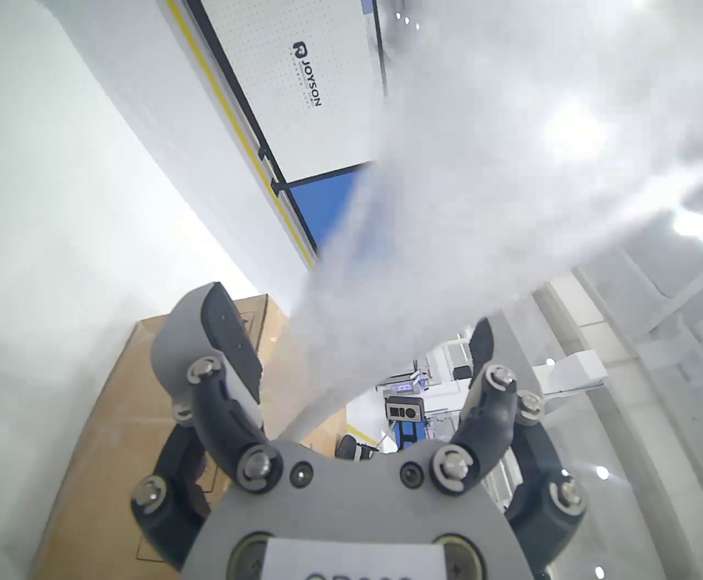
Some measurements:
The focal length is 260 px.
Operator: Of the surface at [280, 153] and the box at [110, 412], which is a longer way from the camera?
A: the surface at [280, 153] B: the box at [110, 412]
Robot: A: the surface at [280, 153]
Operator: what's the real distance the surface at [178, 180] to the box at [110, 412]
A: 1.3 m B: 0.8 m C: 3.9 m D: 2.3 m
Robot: A: 1.3 m
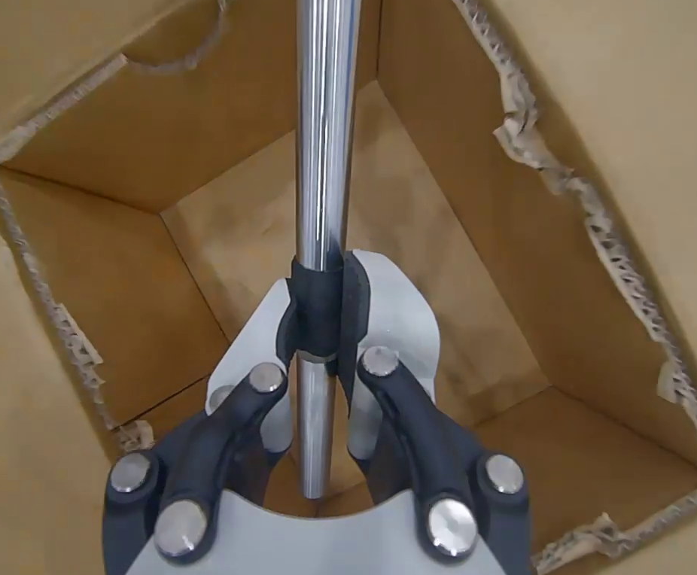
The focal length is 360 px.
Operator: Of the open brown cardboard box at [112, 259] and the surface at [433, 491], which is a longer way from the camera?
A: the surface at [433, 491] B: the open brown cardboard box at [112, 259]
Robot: B: the open brown cardboard box at [112, 259]
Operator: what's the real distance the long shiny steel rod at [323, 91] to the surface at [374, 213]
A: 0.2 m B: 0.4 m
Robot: A: 0.2 m
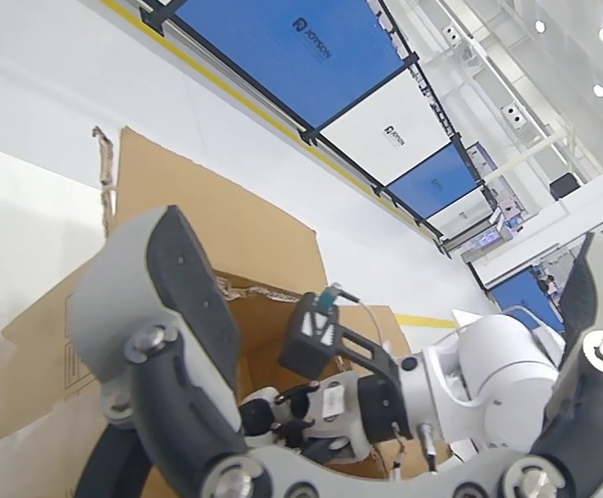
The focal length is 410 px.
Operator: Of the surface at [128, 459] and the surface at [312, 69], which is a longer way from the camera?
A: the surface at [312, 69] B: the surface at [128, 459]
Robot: A: the surface at [312, 69]
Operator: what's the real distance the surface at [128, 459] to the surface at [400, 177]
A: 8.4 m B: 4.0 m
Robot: B: 4.0 m
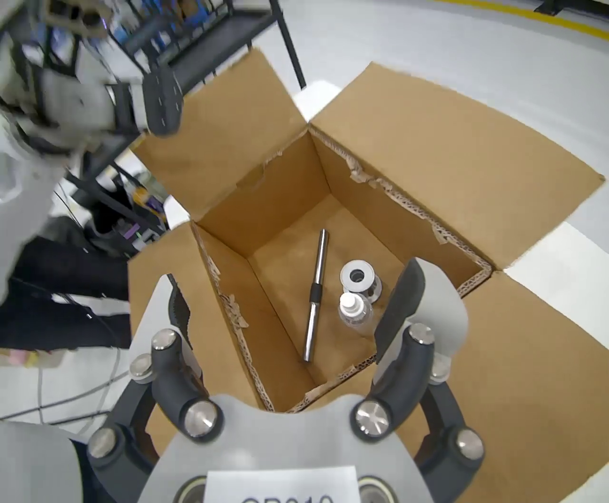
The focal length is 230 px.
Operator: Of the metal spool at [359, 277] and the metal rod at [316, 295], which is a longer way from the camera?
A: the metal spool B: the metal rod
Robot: B: the metal rod
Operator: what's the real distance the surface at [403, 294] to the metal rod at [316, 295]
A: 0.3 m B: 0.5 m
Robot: A: 0.3 m
